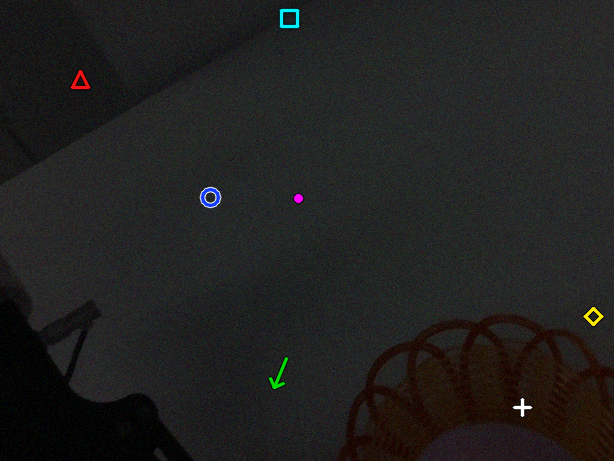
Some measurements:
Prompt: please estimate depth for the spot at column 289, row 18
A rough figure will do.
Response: 72cm

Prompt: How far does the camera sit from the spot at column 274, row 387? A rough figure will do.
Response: 40cm

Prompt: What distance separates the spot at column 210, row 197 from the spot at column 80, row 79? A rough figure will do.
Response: 36cm

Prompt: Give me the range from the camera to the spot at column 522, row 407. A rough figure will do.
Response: 32cm

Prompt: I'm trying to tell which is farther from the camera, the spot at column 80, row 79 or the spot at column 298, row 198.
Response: the spot at column 80, row 79

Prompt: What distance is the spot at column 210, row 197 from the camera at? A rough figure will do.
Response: 55cm

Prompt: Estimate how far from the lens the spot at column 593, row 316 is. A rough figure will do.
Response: 35cm

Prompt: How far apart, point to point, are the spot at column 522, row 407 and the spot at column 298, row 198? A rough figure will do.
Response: 24cm

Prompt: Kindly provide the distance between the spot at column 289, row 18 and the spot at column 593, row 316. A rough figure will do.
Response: 47cm

